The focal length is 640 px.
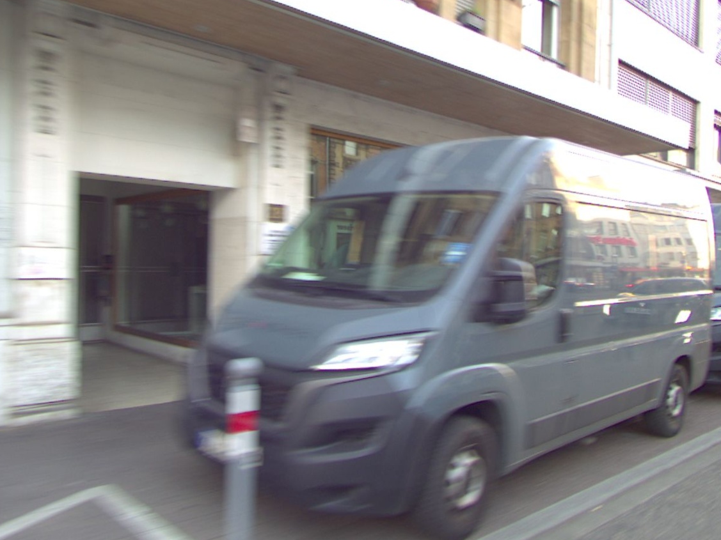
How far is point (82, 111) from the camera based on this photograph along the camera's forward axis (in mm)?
6102

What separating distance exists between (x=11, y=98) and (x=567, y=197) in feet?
15.5

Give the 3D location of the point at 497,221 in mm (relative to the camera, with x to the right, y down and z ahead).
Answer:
(809, -280, 3889)

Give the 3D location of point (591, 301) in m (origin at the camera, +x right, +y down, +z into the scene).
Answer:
(1.62, 0.21, 4.65)

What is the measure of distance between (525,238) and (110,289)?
797 centimetres

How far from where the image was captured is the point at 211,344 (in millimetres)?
4150

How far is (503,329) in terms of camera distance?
3801 mm

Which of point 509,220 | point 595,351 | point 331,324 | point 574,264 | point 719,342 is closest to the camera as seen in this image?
point 331,324

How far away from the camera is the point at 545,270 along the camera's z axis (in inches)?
179

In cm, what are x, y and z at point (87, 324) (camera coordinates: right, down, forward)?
(-454, 89, 1021)

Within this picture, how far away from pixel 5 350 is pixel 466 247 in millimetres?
4125

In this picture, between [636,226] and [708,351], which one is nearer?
[636,226]

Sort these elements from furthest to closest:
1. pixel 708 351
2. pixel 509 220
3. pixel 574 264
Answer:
pixel 708 351, pixel 574 264, pixel 509 220

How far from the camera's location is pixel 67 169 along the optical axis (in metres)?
5.71

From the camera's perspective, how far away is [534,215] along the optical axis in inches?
186

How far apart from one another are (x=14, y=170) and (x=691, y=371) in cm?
653

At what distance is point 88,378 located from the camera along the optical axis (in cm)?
729

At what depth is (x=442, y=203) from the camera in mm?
5442

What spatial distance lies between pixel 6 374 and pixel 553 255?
15.1ft

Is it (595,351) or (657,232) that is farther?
(657,232)

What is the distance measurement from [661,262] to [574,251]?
159 cm

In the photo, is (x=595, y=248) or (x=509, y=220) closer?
(x=509, y=220)

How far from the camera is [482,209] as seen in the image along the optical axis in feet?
13.0
